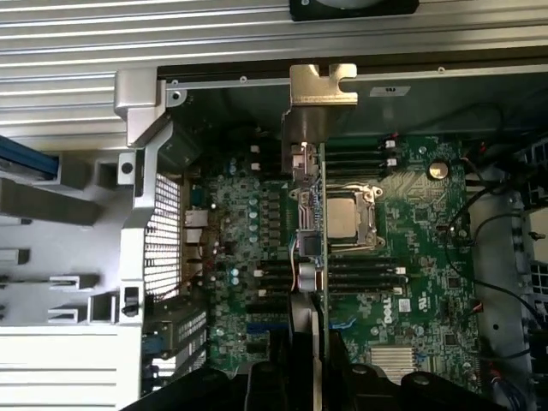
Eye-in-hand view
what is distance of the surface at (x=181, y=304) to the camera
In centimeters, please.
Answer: 32.3
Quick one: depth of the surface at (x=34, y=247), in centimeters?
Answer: 40.6
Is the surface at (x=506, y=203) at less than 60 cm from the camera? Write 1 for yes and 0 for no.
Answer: 1
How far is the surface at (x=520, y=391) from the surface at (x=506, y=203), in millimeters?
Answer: 193
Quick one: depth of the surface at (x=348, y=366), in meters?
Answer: 0.104
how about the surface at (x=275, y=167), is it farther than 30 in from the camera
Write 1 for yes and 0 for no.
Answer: 0
